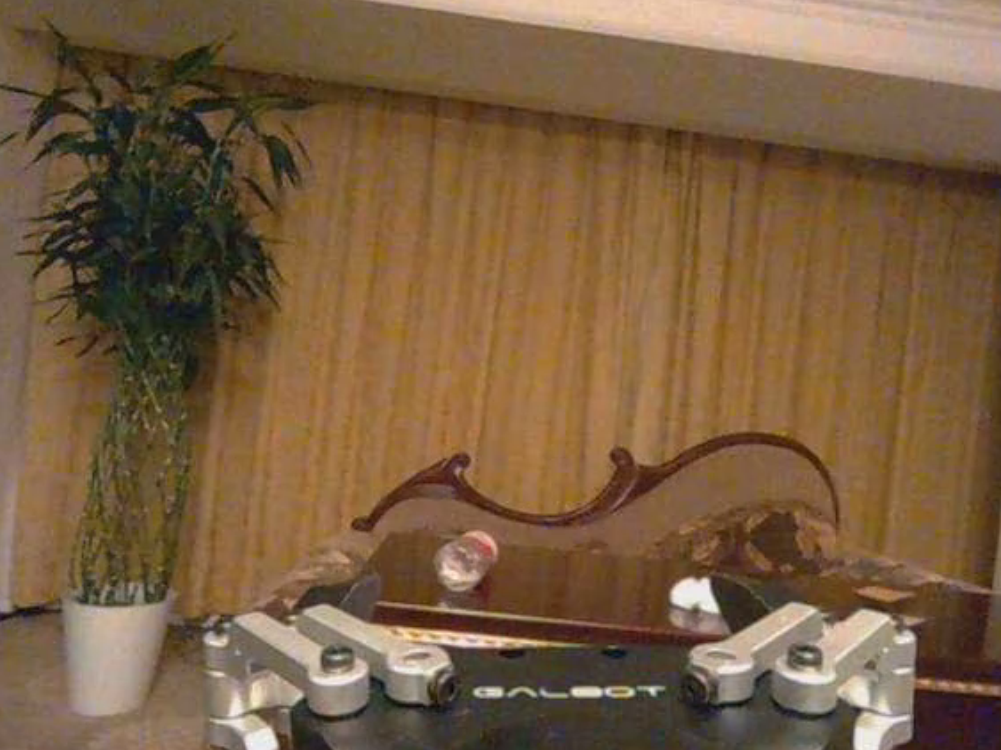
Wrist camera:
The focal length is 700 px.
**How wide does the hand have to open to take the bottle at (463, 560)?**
approx. 94 millimeters

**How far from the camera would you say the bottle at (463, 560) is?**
approx. 916 millimeters

